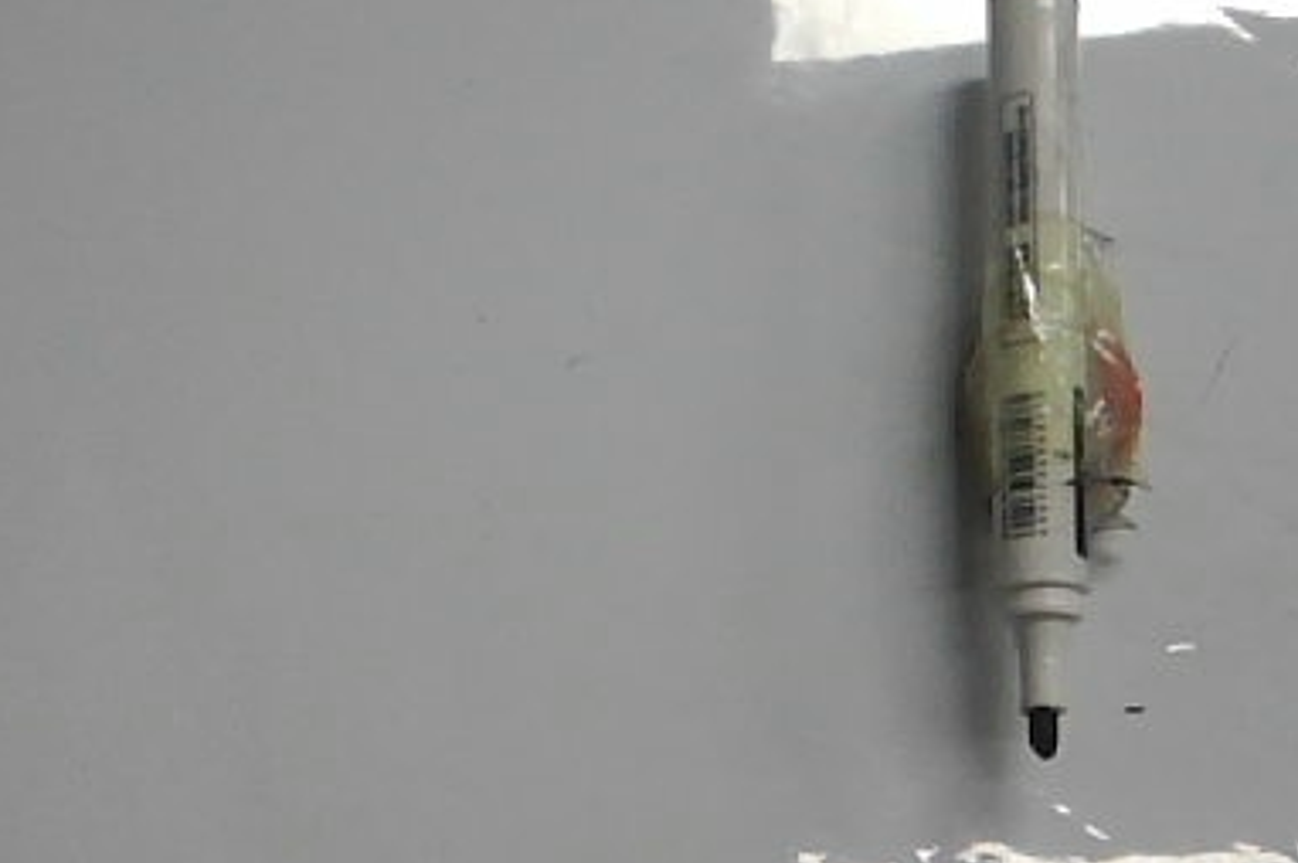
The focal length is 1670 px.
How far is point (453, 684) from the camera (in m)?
0.28
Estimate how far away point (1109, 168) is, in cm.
29.9
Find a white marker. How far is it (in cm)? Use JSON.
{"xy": [1038, 372], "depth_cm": 26.6}
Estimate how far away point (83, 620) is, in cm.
28.5
